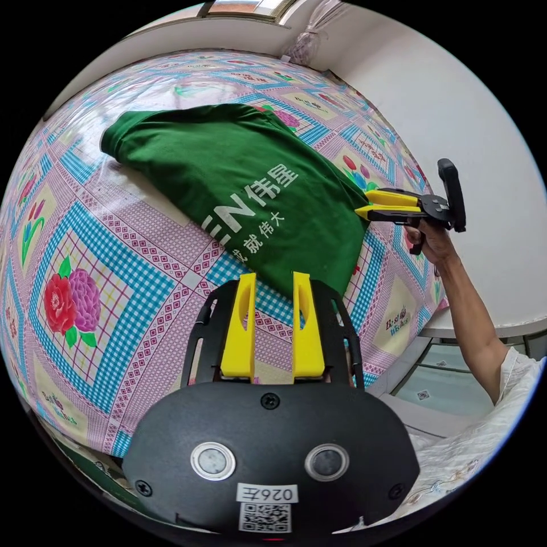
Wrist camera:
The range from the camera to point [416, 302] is 32 cm.
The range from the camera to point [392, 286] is 28 cm.
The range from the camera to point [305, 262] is 19 cm.
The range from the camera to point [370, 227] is 28 cm.
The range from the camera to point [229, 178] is 15 cm.
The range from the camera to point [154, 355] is 13 cm.
